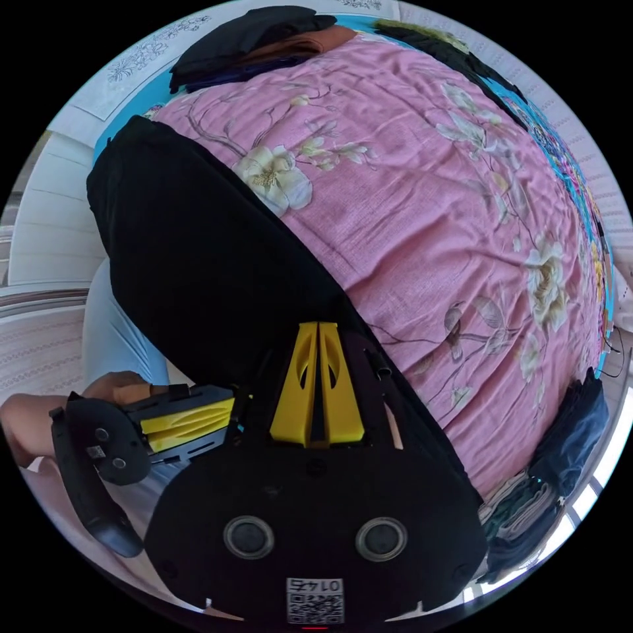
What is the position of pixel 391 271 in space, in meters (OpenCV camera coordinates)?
(0.060, -0.043, 0.140)

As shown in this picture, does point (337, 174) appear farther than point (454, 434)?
No

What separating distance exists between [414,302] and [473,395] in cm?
13.2

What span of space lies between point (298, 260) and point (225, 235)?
0.070m

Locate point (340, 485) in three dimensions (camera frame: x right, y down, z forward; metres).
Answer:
(0.006, 0.044, 0.039)

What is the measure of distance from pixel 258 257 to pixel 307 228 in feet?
0.151

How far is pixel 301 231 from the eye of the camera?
139 mm

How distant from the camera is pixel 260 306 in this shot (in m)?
0.147

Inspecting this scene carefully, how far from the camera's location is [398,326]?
14.8cm

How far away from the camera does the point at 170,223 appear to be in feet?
0.444

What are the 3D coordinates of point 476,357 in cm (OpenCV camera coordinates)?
(16.2, 3.5, 14.7)

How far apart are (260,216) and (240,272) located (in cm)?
5.0

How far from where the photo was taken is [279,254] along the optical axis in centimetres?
14.0

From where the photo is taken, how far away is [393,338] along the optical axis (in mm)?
150

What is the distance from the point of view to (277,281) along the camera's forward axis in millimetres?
144

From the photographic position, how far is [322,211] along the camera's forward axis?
0.134 metres

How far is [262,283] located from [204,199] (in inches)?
4.23

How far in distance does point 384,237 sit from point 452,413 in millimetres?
193

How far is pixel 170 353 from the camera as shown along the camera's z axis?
15.4 cm
